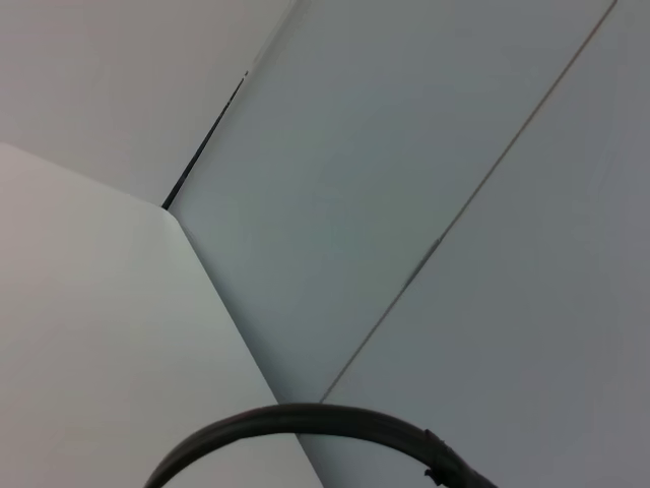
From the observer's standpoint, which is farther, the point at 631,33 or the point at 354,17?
the point at 354,17

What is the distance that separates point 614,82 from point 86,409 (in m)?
0.40

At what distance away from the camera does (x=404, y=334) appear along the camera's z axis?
1.581 feet

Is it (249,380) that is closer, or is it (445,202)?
(445,202)

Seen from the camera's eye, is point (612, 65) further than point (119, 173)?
No

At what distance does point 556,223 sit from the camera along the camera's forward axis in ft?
1.37

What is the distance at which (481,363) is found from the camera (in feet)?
1.41

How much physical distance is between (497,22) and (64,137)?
0.47 metres

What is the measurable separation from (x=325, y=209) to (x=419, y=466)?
247mm

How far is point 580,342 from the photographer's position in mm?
386

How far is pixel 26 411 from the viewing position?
360 mm

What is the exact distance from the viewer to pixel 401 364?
47.7 centimetres

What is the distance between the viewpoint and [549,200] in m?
0.43

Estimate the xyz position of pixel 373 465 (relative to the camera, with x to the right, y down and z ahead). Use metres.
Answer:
(0.031, 0.167, 0.471)

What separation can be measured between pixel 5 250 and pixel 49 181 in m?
0.18

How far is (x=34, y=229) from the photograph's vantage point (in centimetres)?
54.5

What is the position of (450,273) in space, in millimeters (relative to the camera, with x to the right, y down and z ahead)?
(90, 22, 466)
